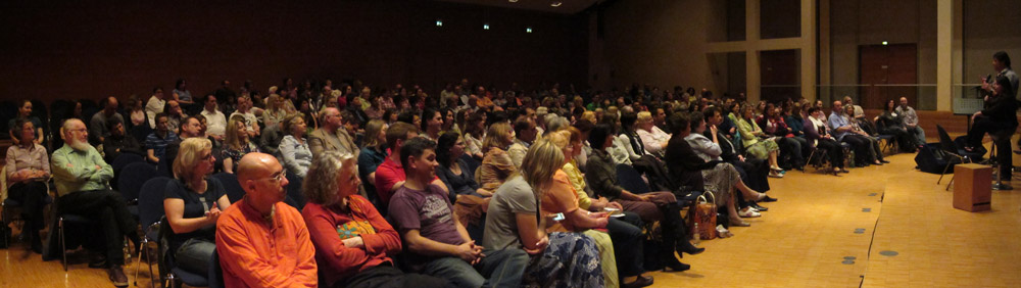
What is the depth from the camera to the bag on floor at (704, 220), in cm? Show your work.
Edge pixels: (700, 194), (705, 240)
Actual size across the line of sight ≈ 36.1 cm
Size in pixels = √((705 - 700)² + (240 - 194)²) = 46 px
Focal length ≈ 830 px
Depth = focal length × actual size / size in pixels = 830 × 36.1 / 46 = 651.4 cm
